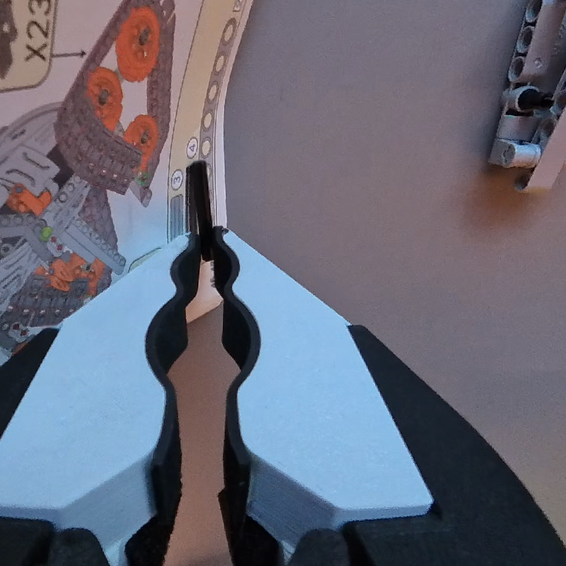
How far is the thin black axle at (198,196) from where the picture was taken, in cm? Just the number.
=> 14.3
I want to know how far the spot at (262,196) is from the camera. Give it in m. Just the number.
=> 0.165
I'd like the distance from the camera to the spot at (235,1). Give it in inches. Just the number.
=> 5.0
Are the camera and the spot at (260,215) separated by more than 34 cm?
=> No
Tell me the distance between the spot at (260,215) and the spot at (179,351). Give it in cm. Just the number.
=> 7.4
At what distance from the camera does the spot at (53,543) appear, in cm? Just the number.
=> 5.7
